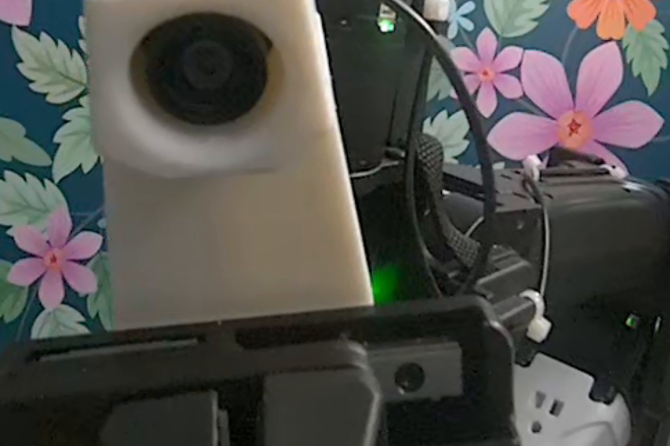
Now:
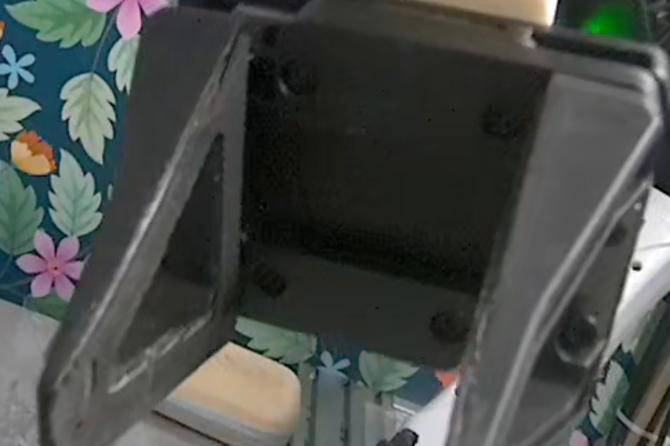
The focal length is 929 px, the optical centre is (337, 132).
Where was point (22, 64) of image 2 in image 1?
out of view
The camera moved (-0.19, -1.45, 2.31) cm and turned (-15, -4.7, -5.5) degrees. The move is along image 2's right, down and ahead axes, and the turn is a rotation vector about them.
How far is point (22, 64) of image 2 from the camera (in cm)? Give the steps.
Match in image 1: out of view, so can't triangulate
Depth by eye ≈ 74.7 cm
